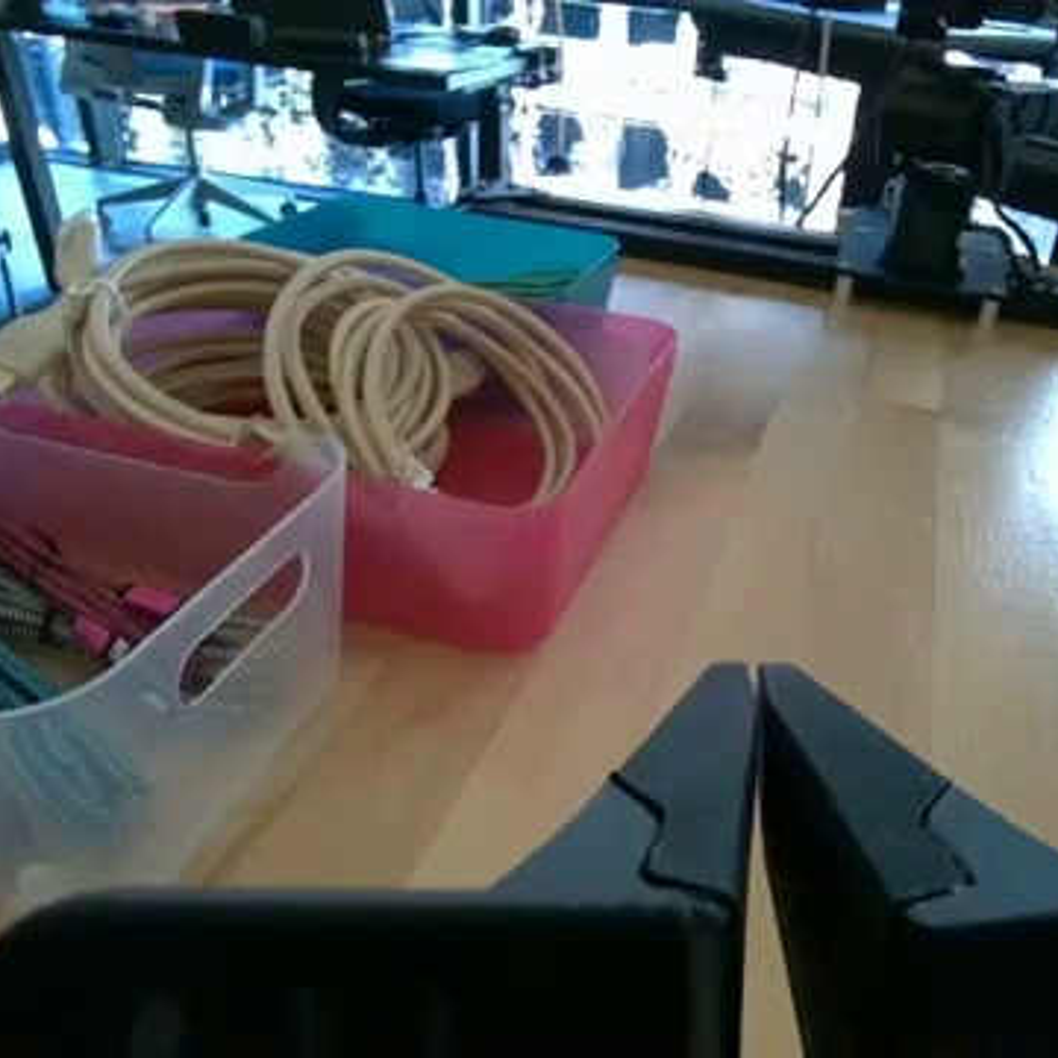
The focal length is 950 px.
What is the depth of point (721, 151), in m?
3.06
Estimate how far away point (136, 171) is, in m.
3.54
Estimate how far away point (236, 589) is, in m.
0.24
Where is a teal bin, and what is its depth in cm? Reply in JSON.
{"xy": [495, 245], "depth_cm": 58.1}
